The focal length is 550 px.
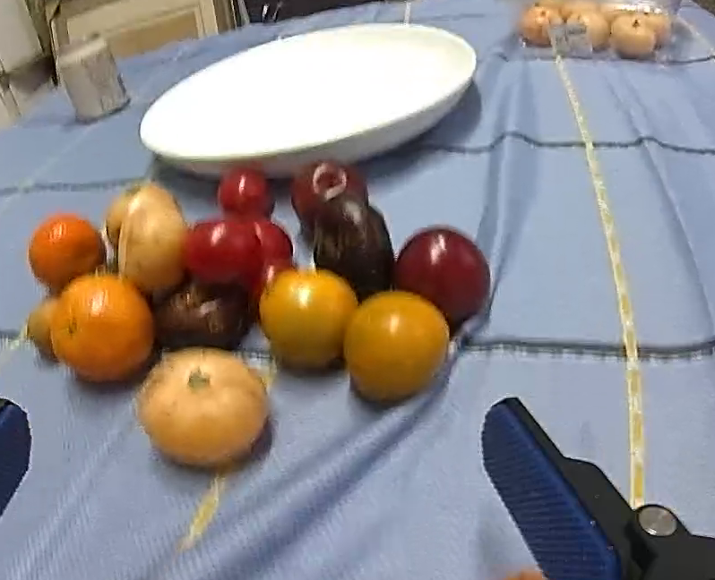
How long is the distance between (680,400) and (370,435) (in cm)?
11.8

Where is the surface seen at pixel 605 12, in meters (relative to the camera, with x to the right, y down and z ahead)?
(0.244, -0.249, 0.431)

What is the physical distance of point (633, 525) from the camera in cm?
7.2

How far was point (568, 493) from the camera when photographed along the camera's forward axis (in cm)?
8.3

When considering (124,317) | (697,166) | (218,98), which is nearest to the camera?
(124,317)

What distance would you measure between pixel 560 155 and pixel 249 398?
240 millimetres

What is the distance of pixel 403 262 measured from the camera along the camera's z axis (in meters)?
0.219

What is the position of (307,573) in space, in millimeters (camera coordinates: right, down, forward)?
(-12, 90, 157)

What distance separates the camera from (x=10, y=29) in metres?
1.312

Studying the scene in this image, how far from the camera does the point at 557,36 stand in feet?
1.427

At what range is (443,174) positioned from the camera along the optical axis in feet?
1.045

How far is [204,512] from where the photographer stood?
18.0 centimetres

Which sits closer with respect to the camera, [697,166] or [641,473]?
[641,473]

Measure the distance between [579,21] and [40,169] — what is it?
1.729 ft

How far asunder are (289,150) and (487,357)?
0.160 m

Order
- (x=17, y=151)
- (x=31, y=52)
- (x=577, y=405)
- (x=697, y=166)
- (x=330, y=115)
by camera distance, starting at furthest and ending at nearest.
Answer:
1. (x=31, y=52)
2. (x=17, y=151)
3. (x=330, y=115)
4. (x=697, y=166)
5. (x=577, y=405)

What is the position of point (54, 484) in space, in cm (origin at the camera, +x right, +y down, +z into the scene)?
(-12.1, 8.4, 19.2)

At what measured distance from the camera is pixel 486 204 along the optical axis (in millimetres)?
290

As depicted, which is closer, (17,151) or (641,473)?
(641,473)

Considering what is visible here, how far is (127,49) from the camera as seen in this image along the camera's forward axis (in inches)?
55.05

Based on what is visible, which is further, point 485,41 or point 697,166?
point 485,41

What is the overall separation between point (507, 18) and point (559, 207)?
0.370m

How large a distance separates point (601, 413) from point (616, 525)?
4.73 inches
